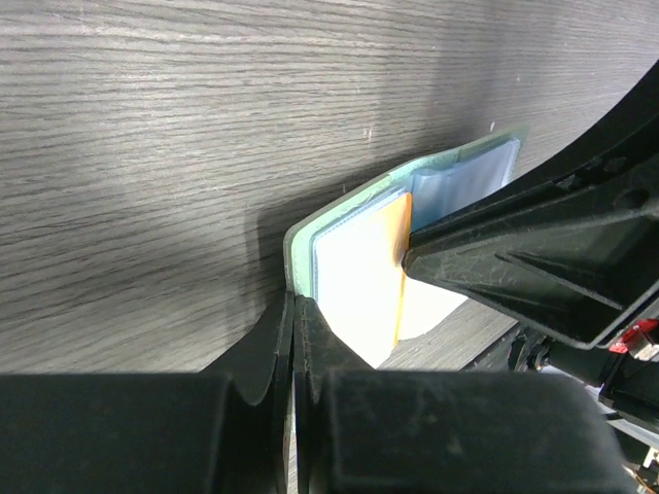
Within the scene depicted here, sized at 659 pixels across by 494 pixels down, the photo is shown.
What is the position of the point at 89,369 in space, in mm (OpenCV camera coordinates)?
(-66, 34, 117)

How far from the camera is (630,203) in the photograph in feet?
0.49

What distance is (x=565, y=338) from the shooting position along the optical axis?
0.598 feet

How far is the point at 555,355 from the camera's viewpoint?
0.48 m

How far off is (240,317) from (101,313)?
0.162ft

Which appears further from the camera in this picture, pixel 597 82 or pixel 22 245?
pixel 597 82

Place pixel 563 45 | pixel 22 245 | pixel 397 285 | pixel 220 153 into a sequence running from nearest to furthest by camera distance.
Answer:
1. pixel 22 245
2. pixel 220 153
3. pixel 397 285
4. pixel 563 45

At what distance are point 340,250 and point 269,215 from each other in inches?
1.13

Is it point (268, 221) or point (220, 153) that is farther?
point (268, 221)

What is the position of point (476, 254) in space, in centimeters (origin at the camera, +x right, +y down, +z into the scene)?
(5.6, 0.3, 17.5)

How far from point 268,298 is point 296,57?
0.08 metres

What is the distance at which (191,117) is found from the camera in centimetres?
11.3

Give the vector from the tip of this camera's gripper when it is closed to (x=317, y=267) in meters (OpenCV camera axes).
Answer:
(0.009, -0.012, 0.001)

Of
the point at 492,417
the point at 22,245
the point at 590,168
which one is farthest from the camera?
the point at 590,168

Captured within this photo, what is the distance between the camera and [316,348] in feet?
0.31

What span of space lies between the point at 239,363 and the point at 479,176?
16.7 cm

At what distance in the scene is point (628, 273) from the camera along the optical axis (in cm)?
16.7

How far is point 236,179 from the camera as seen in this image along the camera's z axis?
13.1cm

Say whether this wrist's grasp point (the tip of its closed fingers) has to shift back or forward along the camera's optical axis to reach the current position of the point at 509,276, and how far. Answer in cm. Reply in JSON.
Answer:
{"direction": "forward", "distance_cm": 3.2}

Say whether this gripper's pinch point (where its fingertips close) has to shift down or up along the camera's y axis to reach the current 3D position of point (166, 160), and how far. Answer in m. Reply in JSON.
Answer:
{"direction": "up", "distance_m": 0.041}

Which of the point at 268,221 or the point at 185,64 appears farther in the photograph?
the point at 268,221

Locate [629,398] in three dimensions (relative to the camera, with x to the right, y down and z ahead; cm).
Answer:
(28.1, 14.3, 43.3)

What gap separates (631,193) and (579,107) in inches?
8.35

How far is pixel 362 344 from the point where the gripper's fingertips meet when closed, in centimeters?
5.9

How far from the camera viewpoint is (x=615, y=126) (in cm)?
17.2

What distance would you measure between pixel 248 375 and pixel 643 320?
6.33 inches

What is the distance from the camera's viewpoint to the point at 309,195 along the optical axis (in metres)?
0.16
